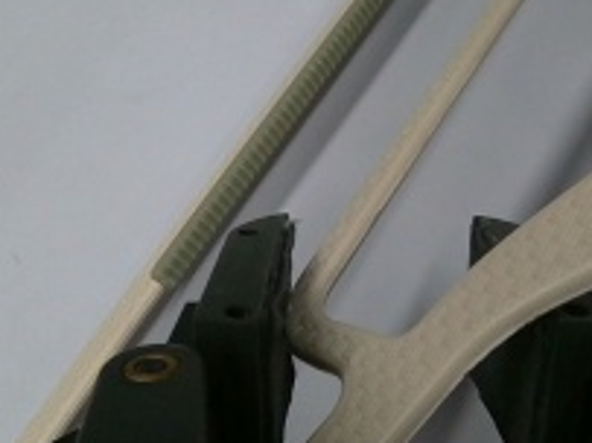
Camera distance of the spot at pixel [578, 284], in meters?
0.069 meters.
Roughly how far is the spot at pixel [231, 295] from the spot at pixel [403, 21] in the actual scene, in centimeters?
10.5 centimeters.
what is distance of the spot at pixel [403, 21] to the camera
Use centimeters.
16.3 centimeters.
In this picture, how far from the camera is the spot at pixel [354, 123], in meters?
0.151 meters.
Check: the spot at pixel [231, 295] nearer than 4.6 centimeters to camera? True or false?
False.
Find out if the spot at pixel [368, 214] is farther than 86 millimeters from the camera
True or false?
True.
